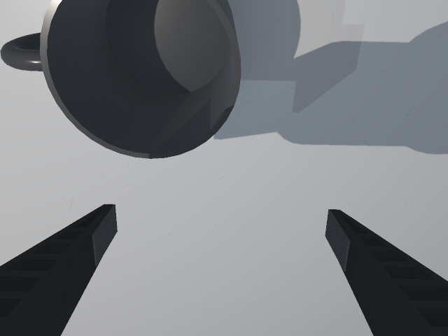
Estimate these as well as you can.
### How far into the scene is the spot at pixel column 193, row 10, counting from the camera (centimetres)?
23.2 centimetres

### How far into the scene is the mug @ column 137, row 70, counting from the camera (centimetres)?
25.2 centimetres

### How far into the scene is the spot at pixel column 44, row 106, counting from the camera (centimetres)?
27.0 centimetres

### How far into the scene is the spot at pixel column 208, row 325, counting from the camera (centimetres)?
40.6 centimetres

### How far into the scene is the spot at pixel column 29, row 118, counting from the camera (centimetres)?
27.5 centimetres

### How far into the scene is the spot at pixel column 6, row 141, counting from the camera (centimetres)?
28.5 centimetres

